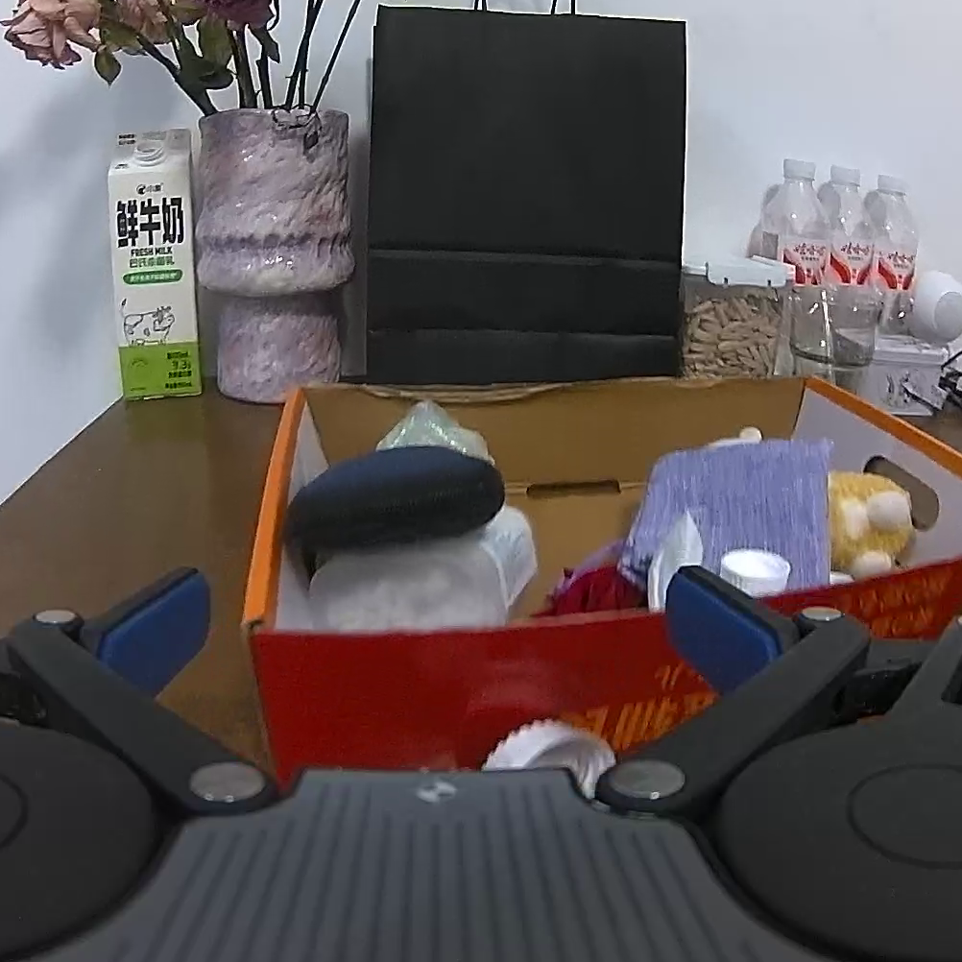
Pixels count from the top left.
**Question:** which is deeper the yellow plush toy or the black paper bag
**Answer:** The black paper bag.

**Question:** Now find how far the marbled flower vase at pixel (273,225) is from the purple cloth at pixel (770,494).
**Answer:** 398 mm.

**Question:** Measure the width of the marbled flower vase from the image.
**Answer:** 125 mm.

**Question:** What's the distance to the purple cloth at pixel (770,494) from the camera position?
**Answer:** 299 mm.

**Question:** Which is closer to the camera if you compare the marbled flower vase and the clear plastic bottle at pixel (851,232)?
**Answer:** The marbled flower vase.

